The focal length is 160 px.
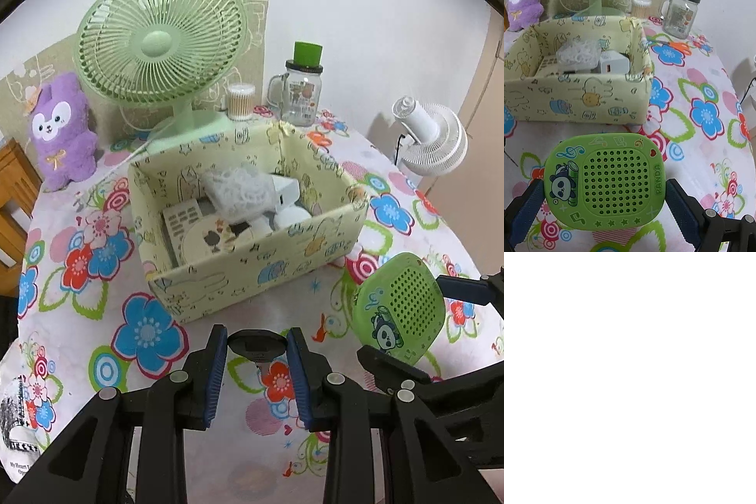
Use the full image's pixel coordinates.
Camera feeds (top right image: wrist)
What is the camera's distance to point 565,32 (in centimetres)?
21.7

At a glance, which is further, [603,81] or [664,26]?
[664,26]

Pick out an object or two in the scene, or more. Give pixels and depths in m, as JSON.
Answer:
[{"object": "flowered tablecloth", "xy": [701, 156], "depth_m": 0.227}, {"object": "green panda speaker", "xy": [616, 184], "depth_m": 0.103}]

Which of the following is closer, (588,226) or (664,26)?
(588,226)

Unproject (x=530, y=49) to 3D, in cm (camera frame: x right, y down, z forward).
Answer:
(-16.3, -13.8, 20.2)

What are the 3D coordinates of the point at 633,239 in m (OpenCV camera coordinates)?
(0.011, 0.144, 0.161)

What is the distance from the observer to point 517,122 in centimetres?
20.7

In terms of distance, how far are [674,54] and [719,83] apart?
12.6 centimetres

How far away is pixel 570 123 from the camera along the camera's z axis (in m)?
0.219

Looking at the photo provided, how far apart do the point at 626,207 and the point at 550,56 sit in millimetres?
282

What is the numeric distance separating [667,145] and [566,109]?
0.151 meters

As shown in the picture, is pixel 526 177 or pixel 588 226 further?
pixel 526 177

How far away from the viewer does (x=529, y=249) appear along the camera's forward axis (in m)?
0.126

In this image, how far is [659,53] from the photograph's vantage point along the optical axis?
32.9 centimetres

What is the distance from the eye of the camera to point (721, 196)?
0.202 meters

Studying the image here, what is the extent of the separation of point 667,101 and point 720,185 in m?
0.169

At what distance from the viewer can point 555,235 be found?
14.6 cm

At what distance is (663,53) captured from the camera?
33.1 centimetres
